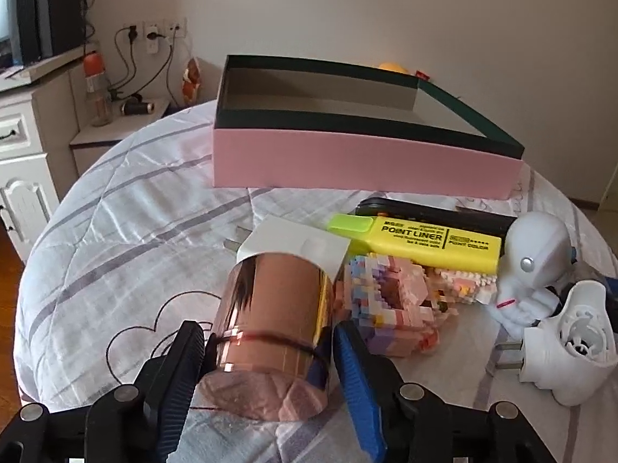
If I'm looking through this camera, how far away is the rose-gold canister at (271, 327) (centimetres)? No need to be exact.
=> 10 centimetres
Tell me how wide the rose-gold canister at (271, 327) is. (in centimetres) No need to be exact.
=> 4 centimetres
